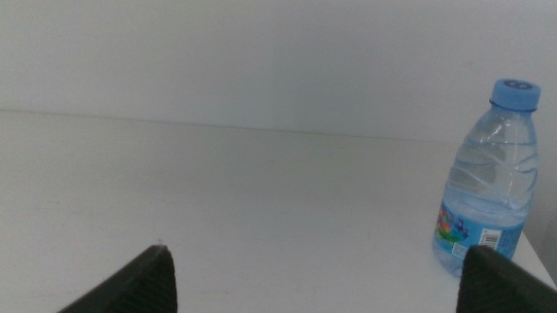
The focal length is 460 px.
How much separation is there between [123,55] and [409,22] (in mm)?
366

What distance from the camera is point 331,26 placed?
57.7 centimetres

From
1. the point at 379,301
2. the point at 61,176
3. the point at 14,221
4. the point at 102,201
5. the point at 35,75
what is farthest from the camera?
the point at 35,75

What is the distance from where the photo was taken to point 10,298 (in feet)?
1.143

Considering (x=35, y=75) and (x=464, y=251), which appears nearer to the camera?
(x=464, y=251)

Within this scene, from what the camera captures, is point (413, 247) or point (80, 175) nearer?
point (413, 247)

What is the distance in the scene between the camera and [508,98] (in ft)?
1.079

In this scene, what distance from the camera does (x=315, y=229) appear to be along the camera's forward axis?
451 millimetres

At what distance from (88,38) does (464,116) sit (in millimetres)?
504

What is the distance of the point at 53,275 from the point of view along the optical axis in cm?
37.3

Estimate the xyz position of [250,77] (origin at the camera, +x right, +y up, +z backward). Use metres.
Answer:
(-0.037, 0.104, -0.614)

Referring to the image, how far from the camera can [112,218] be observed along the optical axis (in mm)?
447

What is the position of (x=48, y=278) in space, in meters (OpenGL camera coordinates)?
(-0.180, -0.096, -0.369)

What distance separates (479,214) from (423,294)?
8.0 centimetres

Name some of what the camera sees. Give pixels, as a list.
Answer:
- water bottle (489, 177)

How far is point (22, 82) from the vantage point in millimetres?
640

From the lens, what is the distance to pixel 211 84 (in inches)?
24.54

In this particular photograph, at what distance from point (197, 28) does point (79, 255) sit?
1.045ft
